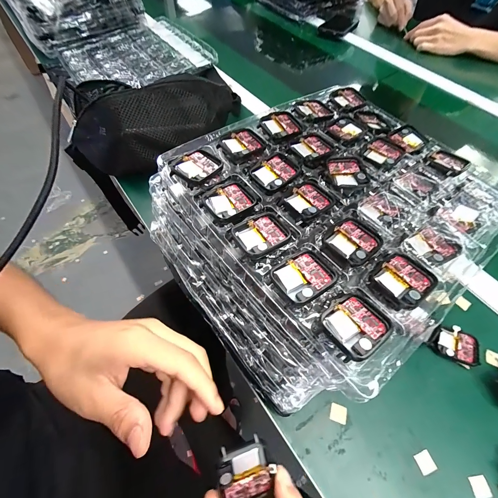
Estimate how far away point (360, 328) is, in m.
0.167
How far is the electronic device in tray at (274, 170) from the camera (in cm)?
25.0
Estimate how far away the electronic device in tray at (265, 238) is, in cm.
21.3
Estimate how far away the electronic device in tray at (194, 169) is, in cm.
24.5
